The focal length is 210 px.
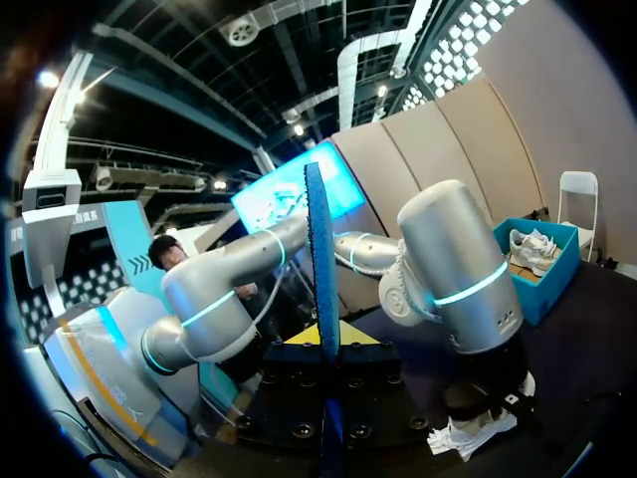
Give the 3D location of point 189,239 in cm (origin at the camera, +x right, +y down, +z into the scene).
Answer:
(-238.2, -8.9, 290.1)

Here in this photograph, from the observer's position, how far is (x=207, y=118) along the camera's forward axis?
314.8 centimetres

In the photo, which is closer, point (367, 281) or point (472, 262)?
point (472, 262)

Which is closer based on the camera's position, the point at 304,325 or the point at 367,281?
the point at 367,281

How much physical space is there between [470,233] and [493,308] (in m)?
0.08

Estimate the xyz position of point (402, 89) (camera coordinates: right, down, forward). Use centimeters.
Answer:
(196.3, -438.7, 447.1)

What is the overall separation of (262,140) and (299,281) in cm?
481.8

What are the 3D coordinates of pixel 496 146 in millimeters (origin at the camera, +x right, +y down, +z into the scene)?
(1868, -1121, 1657)

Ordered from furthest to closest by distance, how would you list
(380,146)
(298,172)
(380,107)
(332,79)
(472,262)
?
(380,107) → (332,79) → (380,146) → (298,172) → (472,262)

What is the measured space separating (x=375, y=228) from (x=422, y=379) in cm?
159.0

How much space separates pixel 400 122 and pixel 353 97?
3.50 meters

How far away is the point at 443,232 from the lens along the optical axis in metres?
0.18

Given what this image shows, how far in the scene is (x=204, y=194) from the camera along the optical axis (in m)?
5.16

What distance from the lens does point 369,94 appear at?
15.003 feet

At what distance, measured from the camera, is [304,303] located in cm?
228.2

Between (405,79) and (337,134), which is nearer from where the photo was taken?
(337,134)

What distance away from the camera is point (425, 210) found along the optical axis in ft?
0.61

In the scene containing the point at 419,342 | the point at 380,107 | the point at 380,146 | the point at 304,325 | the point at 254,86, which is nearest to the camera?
the point at 419,342

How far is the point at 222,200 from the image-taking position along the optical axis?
5.85 metres

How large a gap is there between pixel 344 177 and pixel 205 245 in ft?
6.43

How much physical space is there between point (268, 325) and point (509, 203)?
3307 millimetres

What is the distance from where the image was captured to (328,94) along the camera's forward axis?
416.6 centimetres

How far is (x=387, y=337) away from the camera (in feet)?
2.34
